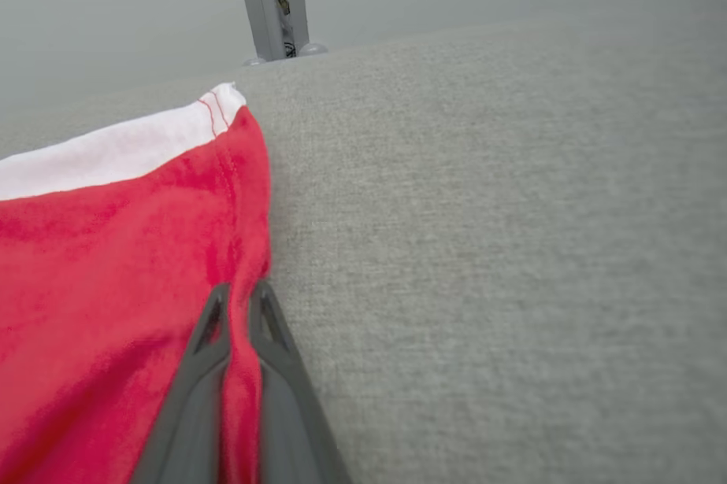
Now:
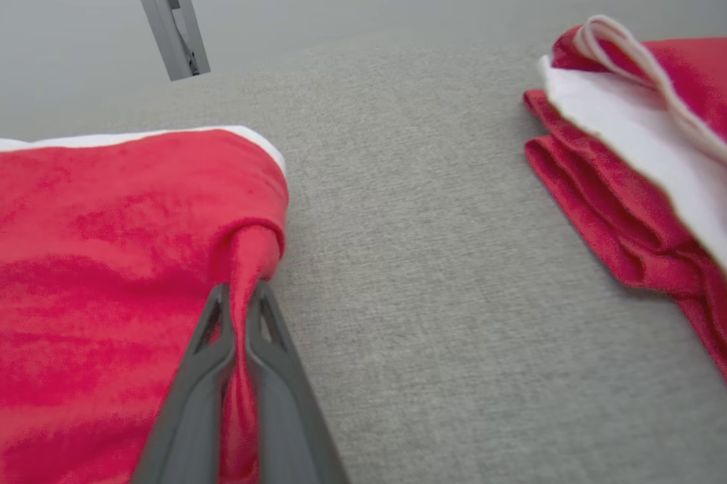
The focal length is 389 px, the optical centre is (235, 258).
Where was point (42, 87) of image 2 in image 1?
[94, 43]
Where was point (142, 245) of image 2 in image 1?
moved
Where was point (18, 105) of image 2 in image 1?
[64, 65]
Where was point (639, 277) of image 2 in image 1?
out of view
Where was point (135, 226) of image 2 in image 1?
moved
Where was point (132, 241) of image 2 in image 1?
moved
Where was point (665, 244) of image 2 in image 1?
out of view
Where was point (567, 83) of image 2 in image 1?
out of view
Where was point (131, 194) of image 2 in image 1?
moved
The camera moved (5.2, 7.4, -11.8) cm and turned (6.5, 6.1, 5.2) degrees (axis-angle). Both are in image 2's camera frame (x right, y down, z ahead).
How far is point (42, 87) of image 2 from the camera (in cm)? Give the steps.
Same point in image 1: (94, 43)
Lens distortion: small
Corrected for the turn = (94, 43) rotated by (-6.5, -6.1, -5.2) degrees = (37, 104)
Shift in y = 104 - 87 = 17 px
Pixels from centre = 104 - 258 = -154 px
Depth = (focal length * move down - pixels from centre * move ahead) / shift = (389 * 7.4 - (-154) * (-11.8)) / 17 = (2878.6 - 1817.2) / 17 = 1061.4 / 17 = 62.4 cm
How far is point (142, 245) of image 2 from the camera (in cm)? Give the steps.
Same point in image 1: it moved, so can't triangulate
Depth ≈ 12.1 cm
